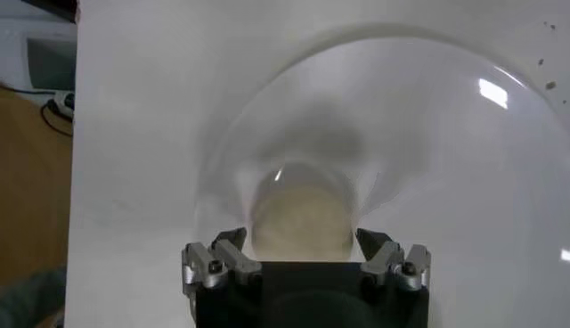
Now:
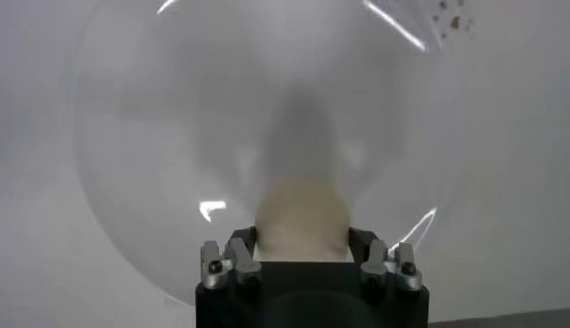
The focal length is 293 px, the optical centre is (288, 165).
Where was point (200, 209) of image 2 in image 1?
hidden
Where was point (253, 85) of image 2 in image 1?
[373, 187]
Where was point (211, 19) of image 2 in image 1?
[341, 119]
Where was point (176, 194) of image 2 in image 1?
hidden
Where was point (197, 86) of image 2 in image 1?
[317, 183]
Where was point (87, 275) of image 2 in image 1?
out of view
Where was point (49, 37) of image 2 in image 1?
[180, 121]
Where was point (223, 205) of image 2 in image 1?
hidden
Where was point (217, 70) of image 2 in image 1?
[339, 169]
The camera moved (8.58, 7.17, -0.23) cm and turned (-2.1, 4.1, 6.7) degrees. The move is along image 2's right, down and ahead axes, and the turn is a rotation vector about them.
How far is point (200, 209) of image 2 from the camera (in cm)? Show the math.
In image 1: hidden, so can't triangulate
Depth ~ 26.1 cm
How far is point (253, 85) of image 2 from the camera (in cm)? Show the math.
In image 1: (373, 187)
Lens distortion: small
With the camera's turn undone = (373, 187) rotated by (2.1, -4.1, -6.7) degrees = (352, 167)
Shift in x = 352 - 253 = 99 px
Pixels from centre = 352 - 288 = 64 px
Depth = (focal length * move right - pixels from centre * move ahead) / shift = (293 * 8.58 - 64 * (-0.23)) / 99 = (2513.94 - (-14.72)) / 99 = 2528.66 / 99 = 25.5 cm
